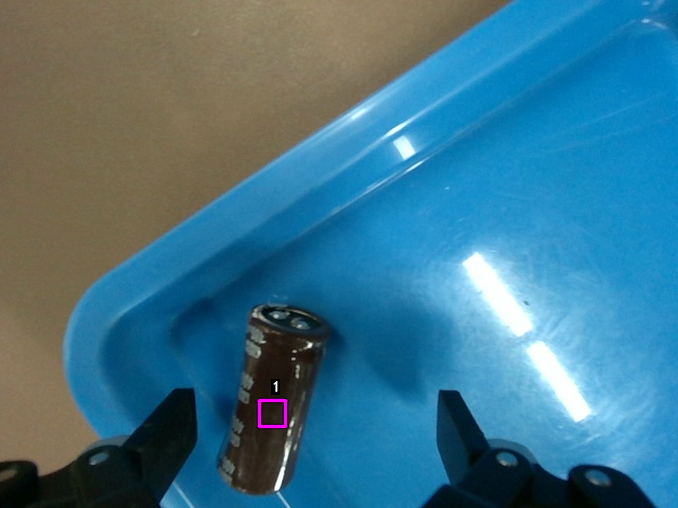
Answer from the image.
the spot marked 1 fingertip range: 0.03 meters
